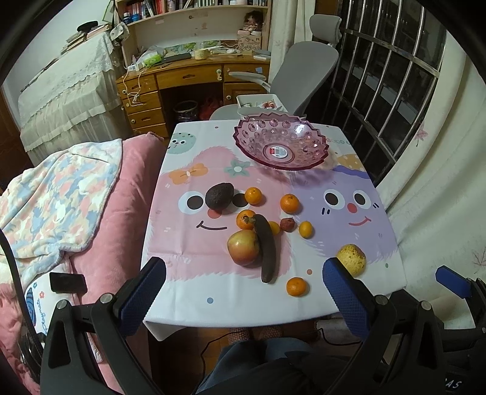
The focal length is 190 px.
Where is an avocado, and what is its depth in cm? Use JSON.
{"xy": [218, 198], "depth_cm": 40.0}
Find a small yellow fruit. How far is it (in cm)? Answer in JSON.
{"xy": [350, 255], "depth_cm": 32.5}
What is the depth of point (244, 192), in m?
0.471
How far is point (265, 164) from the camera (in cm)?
43.1
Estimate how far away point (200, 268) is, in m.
0.366
